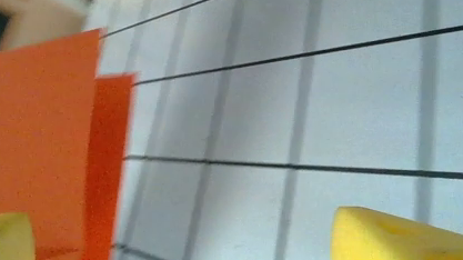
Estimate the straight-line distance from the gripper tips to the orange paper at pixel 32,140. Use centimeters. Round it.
11

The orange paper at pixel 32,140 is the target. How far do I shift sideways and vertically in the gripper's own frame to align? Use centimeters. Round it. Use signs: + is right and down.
[-6, 4]

